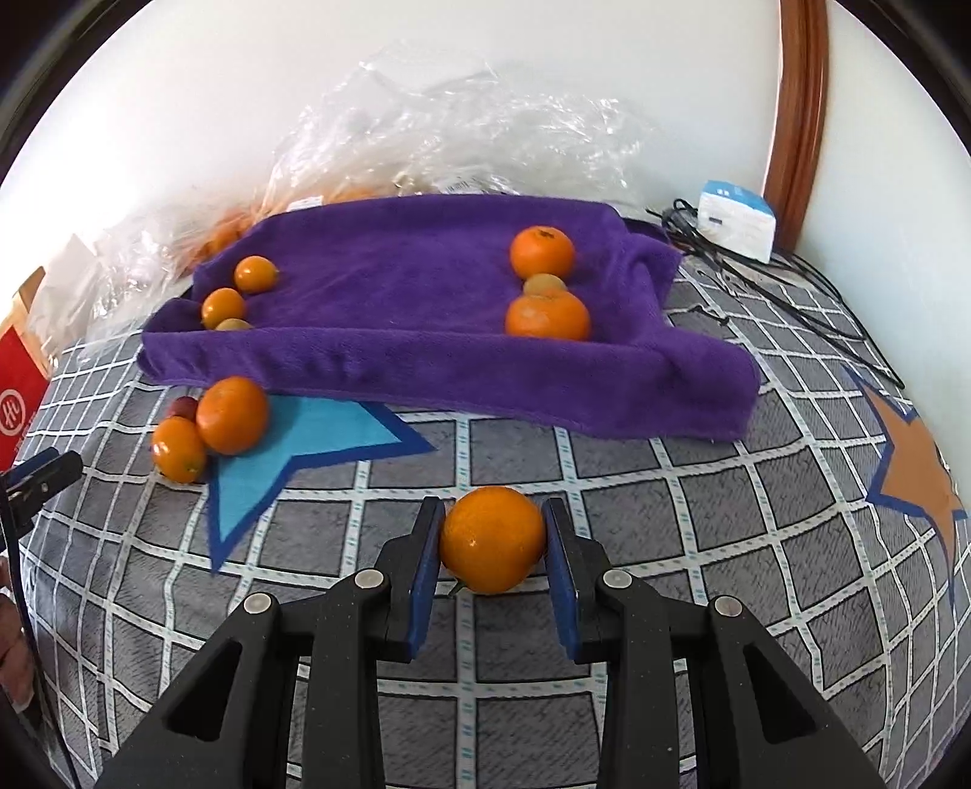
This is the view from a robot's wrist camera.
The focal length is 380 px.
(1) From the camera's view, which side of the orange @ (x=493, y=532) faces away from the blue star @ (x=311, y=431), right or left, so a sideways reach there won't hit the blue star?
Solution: right
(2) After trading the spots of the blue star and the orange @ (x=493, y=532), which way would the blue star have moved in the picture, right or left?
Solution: right
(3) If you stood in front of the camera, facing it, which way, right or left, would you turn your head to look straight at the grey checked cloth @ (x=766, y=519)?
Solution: left
